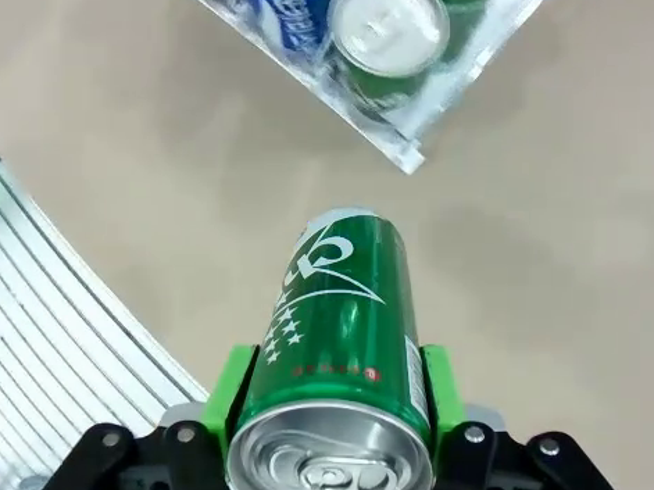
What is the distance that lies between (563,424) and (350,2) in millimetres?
334

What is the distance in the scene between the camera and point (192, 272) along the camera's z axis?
36.7 centimetres

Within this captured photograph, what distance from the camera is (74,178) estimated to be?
14.74 inches

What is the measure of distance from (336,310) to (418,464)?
0.149 ft

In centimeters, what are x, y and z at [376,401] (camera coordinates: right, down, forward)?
(1.1, 3.3, 10.2)

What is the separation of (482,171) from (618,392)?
0.684 feet

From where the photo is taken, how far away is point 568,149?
33.6 cm

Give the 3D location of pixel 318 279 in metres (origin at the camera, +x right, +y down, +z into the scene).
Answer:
(-0.002, 0.010, 0.147)

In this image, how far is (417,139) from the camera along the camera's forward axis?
1.121 ft

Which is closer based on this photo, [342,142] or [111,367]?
[342,142]

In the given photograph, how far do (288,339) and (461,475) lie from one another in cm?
5.5

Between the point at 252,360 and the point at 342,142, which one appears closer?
the point at 252,360

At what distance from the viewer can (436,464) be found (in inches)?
4.13

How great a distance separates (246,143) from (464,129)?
0.159 m

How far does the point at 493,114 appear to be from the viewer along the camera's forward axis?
0.341 m

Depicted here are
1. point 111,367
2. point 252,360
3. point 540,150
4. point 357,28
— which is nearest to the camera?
point 252,360

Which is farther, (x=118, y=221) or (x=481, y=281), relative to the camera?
(x=118, y=221)

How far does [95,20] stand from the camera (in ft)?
1.207

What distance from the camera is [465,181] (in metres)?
0.345

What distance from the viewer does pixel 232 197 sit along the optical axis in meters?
0.362

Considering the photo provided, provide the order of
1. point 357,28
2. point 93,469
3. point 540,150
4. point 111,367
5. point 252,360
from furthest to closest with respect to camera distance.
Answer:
1. point 111,367
2. point 540,150
3. point 357,28
4. point 252,360
5. point 93,469

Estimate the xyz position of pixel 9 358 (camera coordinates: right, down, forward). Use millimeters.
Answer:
(-401, 146, 532)

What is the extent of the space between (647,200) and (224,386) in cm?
35.1
